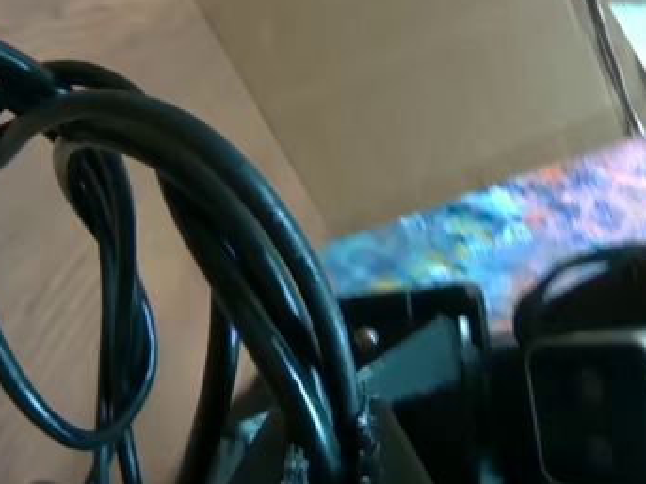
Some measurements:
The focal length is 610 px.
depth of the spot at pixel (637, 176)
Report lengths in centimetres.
79.6 cm
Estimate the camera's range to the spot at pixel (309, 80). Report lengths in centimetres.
79.6 cm
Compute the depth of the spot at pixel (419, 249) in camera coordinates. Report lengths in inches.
36.6 in
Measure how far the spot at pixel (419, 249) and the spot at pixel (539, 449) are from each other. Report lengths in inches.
30.0 in
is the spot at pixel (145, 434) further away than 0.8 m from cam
no
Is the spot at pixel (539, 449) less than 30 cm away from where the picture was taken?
yes
